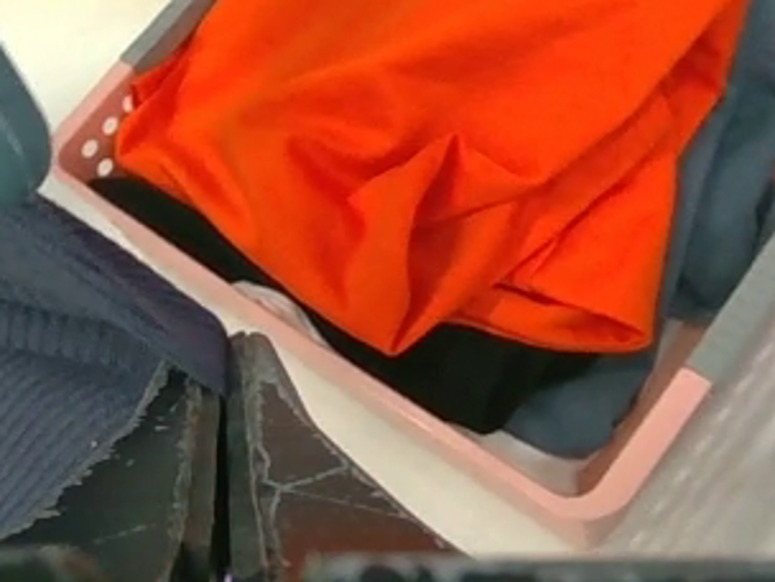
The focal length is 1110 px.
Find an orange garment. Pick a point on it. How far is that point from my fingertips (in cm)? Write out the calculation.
Where the fingertips would meet: pixel (225, 353), depth ≈ 15.0 cm
Orange garment: pixel (427, 108), depth ≈ 42.9 cm
Forward = object depth - fingertip depth = 42.9 - 15.0 = 27.9 cm
Right of the fingertips ≈ 7.6 cm
Down from the fingertips ≈ -6.3 cm
Total distance = √(forward² + right² + down²) = √(27.9² + 7.6² + (-6.3)²) = 29.6 cm
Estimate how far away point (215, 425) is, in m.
0.107
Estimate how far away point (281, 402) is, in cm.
11.4
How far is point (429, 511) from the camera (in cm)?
45.0
